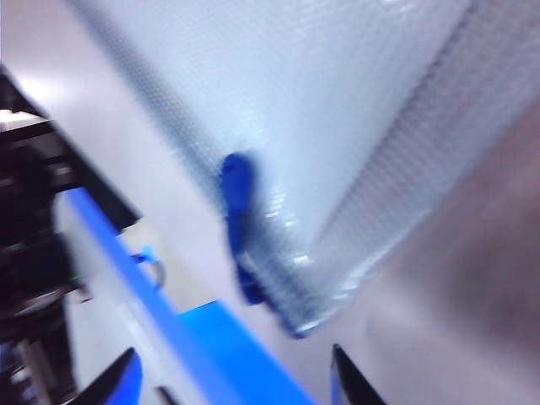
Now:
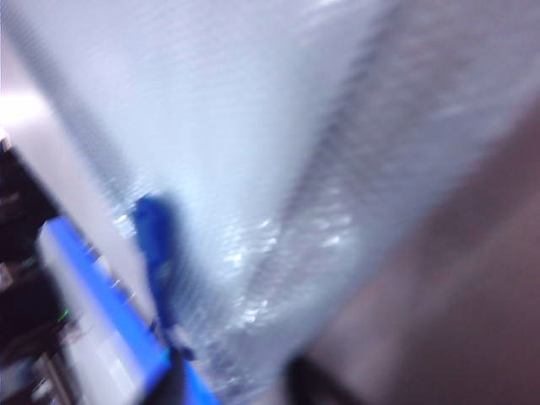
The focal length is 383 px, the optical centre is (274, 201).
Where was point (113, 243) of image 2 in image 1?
[153, 200]
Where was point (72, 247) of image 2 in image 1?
[92, 218]
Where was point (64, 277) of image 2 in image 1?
[83, 245]
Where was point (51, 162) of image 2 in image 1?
[95, 130]
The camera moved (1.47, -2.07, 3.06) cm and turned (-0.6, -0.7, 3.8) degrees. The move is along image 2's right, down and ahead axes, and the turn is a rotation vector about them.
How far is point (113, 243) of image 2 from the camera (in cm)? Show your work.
Match in image 1: (153, 200)
Lens distortion: small
Without the rotation = (153, 200) rotated by (0.6, 0.7, -3.8) degrees = (158, 204)
Parallax in x = 158 − 113 = 45 px
Pixels from centre = 158 − 274 = -116 px
Depth = (focal length × move right − pixels from centre × move ahead) ÷ parallax = (383 × 1.47 − (-116) × 3.06) ÷ 45 = (563.01 − (-354.96)) ÷ 45 = 917.97 ÷ 45 = 20.4 cm
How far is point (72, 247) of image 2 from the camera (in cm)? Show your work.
Match in image 1: (92, 218)
Lens distortion: small
Without the rotation = (92, 218) rotated by (0.6, 0.7, -3.8) degrees = (99, 226)
Parallax in x = 99 − 72 = 27 px
Pixels from centre = 99 − 274 = -175 px
Depth = (focal length × move right − pixels from centre × move ahead) ÷ parallax = (383 × 1.47 − (-175) × 3.06) ÷ 27 = (563.01 − (-535.5)) ÷ 27 = 1098.51 ÷ 27 = 40.7 cm
